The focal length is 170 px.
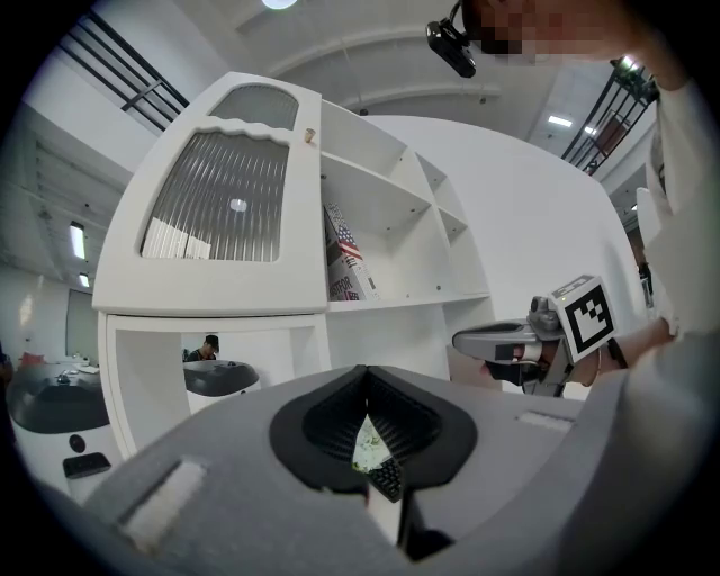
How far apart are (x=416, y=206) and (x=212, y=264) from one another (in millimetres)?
555

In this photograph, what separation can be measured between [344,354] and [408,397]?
53.0cm

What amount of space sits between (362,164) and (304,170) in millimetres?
519

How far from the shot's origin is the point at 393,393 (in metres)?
0.079

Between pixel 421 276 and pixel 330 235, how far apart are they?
0.342 meters

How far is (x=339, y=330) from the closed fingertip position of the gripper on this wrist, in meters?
0.479

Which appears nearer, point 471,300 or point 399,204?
point 399,204

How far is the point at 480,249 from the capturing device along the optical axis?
2.144 ft

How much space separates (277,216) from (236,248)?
71 mm

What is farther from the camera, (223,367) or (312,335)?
(223,367)

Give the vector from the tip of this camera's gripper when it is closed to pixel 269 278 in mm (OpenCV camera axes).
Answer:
(-117, -62, 77)

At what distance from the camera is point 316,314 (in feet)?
0.723

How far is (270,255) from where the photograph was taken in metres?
0.197

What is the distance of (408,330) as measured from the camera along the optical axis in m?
0.714

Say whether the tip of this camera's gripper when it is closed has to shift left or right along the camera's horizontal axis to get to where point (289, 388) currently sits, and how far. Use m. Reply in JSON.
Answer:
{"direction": "left", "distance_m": 0.045}

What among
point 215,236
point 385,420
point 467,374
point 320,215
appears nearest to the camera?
point 385,420

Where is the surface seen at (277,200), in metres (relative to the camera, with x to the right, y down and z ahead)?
(-0.123, -0.125, 0.218)

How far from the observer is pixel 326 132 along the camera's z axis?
47.3 centimetres

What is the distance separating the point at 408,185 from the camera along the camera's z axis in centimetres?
58.9

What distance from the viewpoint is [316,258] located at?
0.225 metres

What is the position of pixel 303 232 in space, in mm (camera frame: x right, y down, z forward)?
(-81, -75, 223)

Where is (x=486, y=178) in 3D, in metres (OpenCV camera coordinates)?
(0.590, -0.511, 0.617)

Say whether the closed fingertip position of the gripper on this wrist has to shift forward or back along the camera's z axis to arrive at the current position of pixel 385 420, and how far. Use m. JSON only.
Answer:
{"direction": "back", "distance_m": 0.025}

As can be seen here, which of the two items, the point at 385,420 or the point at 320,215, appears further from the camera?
the point at 320,215

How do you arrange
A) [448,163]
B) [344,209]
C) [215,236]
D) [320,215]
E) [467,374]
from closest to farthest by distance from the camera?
[215,236]
[320,215]
[344,209]
[467,374]
[448,163]

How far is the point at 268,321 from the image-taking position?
7.26 inches
